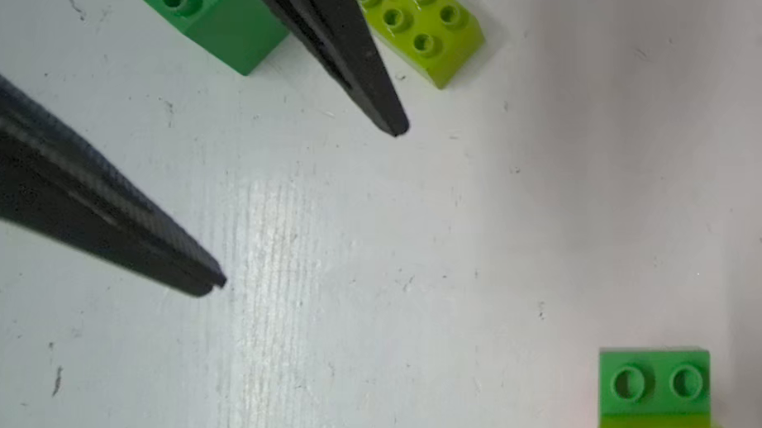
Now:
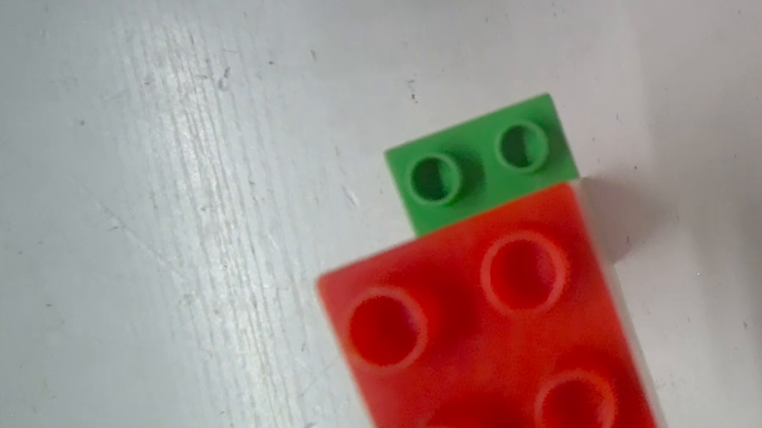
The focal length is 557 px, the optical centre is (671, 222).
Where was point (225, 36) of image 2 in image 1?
[417, 254]
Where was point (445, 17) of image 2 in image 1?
[576, 259]
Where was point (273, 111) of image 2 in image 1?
[437, 313]
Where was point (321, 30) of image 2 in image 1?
[485, 258]
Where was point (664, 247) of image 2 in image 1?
out of view
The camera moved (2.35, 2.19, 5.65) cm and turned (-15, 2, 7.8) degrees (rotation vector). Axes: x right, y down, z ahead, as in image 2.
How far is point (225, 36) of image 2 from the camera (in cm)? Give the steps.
Match in image 1: (417, 254)
Lens distortion: small, but non-square pixels can throw off triangulation
Estimated depth ≈ 18.1 cm
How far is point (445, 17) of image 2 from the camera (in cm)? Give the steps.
Match in image 1: (576, 259)
Lens distortion: small, but non-square pixels can throw off triangulation
Estimated depth ≈ 19.1 cm
